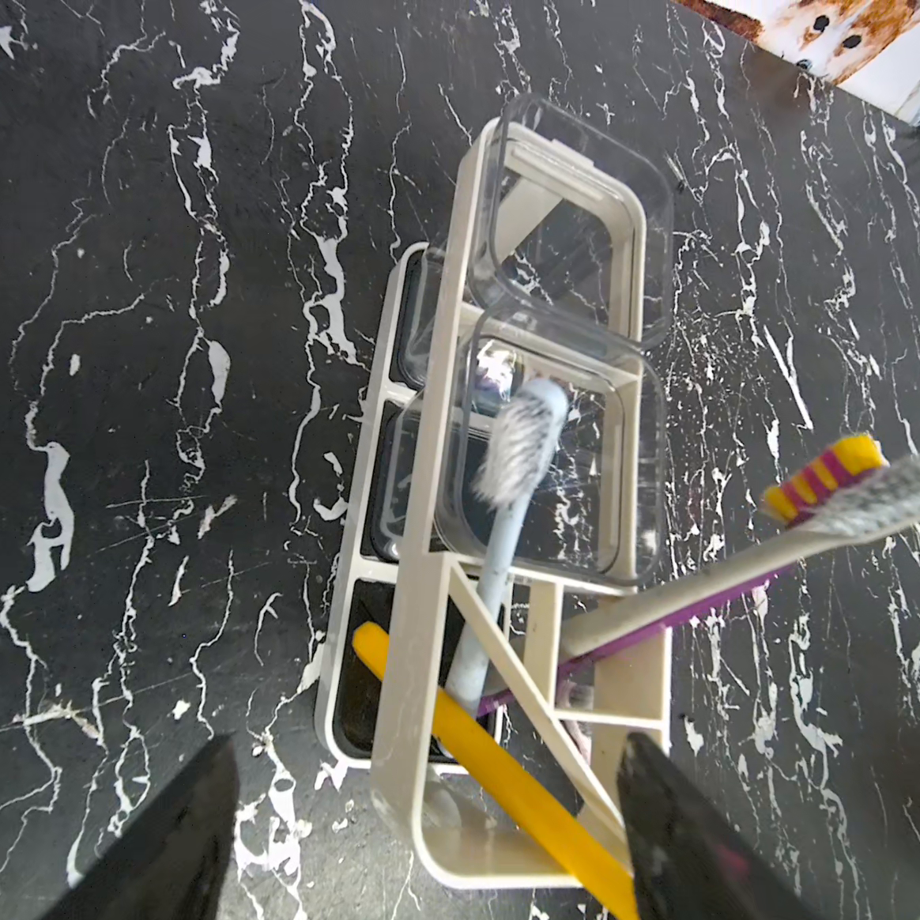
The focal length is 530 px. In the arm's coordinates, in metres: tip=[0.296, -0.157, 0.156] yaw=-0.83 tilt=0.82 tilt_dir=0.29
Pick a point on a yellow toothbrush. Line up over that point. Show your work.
Yellow toothbrush: at (593, 864)
Going straight down, the gripper lands at: (289, 674)
Offset right in the image ≈ 0.060 m
Offset up in the image ≈ -0.036 m
Image right, in the arm's axes = (cos(yaw), sin(yaw)) = (cos(-0.83), sin(-0.83)) = (0.675, -0.738)
Image up, in the arm's axes = (-sin(yaw), cos(yaw)) = (0.738, 0.675)
Move = offset right · image right + offset up · image up = 0.060 · (0.675, -0.738) + (-0.036) · (0.738, 0.675) = (0.014, -0.069) m
Goal = tip + move = (0.296, -0.157) + (0.014, -0.069) = (0.310, -0.226) m
Length of the move = √(0.014² + (-0.069)²) = 0.070 m
Lined up before the move (within 0.02 m)? 0.070 ≥ 0.02, so no
